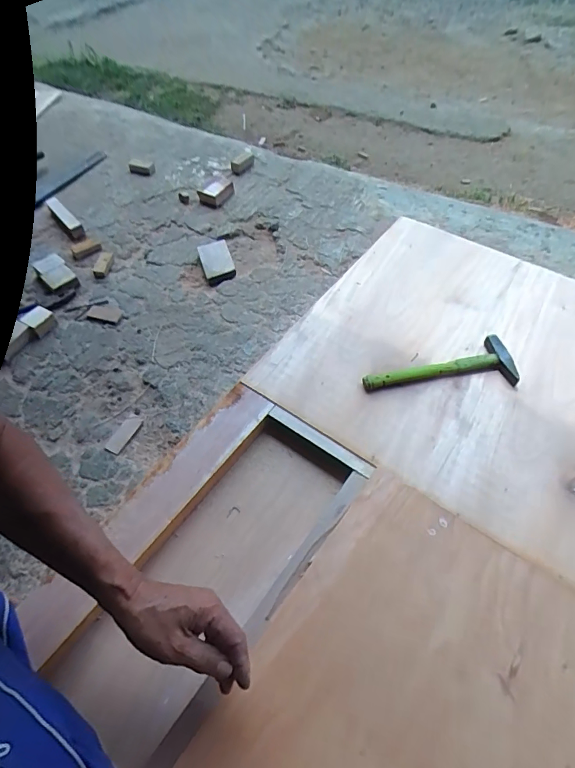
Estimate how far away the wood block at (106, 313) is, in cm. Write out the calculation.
Edge pixels: (87, 310), (121, 318)
Physical size ≈ 7.6 cm
Apparent size = √((121 - 87)² + (318 - 310)²) = 35 px
Focal length ≈ 440 px
Distance from the camera = focal length × physical size / apparent size = 440 × 7.6 / 35 = 95.5 cm
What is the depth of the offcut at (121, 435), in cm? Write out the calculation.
Edge pixels: (138, 416), (109, 452)
Physical size ≈ 8.2 cm
Apparent size = √((138 - 109)² + (452 - 416)²) = 46 px
Distance from the camera = focal length × physical size / apparent size = 440 × 8.2 / 46 = 78.4 cm
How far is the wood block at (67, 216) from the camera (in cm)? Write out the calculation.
Edge pixels: (48, 199), (83, 239)
Physical size ≈ 13.4 cm
Apparent size = √((83 - 48)² + (239 - 199)²) = 53 px
Distance from the camera = focal length × physical size / apparent size = 440 × 13.4 / 53 = 111.2 cm
